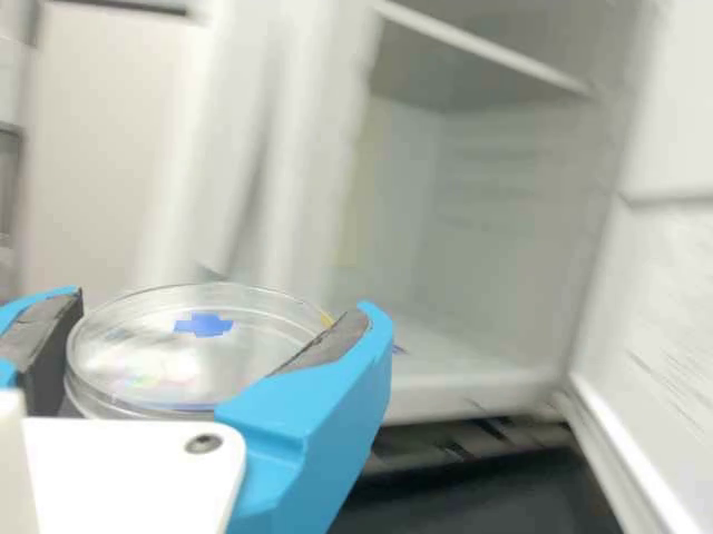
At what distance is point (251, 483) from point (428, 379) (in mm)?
362

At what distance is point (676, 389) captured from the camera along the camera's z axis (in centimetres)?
29.6

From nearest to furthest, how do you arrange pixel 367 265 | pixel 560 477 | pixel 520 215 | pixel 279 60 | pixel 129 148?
1. pixel 279 60
2. pixel 560 477
3. pixel 520 215
4. pixel 367 265
5. pixel 129 148

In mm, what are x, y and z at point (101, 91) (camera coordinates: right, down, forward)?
(-579, -393, 1099)

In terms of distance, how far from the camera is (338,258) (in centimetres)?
66.8

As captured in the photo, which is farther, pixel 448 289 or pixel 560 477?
pixel 448 289

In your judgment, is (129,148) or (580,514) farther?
(129,148)

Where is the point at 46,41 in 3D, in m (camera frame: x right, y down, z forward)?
(-0.704, -0.505, 1.097)

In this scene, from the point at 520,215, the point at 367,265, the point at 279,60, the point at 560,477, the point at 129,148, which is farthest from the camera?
the point at 129,148

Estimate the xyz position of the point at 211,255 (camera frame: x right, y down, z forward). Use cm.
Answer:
(-11.8, -0.9, 38.4)

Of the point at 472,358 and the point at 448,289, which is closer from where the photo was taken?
the point at 472,358

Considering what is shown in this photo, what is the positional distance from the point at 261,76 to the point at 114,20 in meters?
0.95

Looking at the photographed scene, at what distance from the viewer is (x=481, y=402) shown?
44.6cm

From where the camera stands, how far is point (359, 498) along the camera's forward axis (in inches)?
13.85

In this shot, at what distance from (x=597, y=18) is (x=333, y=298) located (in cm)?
44.0

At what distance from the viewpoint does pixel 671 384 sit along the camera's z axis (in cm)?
30.4

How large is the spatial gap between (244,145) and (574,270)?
0.33m

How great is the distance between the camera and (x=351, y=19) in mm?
314

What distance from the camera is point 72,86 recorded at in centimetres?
110.6

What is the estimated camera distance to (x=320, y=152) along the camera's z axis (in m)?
0.32

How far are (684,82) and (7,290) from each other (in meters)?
1.36

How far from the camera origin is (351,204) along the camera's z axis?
66.1cm

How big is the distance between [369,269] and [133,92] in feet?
2.49
